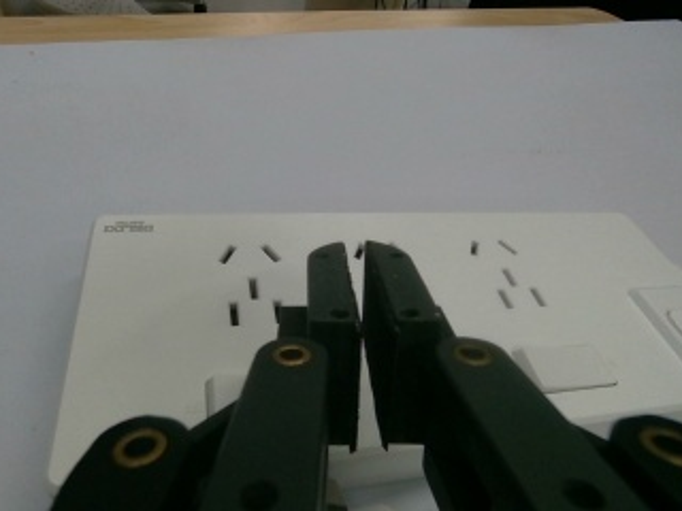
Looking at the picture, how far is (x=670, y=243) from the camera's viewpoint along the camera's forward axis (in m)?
0.242

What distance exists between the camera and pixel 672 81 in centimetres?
41.7

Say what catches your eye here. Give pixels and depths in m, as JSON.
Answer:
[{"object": "strip", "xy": [163, 320], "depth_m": 0.123}]

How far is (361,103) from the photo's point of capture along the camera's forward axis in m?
0.285

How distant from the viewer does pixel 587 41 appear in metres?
0.456

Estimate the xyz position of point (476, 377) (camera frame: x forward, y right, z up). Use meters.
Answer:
(0.068, 0.019, -0.018)

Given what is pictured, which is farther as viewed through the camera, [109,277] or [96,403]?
[109,277]

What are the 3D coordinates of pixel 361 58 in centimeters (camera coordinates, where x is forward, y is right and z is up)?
(33.2, 1.4, 14.1)

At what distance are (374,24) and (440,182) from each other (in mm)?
245

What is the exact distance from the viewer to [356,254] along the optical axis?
15.3 centimetres

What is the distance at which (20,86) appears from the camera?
0.748 feet

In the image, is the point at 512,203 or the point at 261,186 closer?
the point at 261,186

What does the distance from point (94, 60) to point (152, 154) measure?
0.331 ft

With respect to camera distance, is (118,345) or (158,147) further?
(158,147)

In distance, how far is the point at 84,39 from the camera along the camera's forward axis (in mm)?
308

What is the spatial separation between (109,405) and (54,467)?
23 millimetres

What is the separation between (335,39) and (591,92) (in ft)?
0.654

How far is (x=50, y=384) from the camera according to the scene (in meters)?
0.128
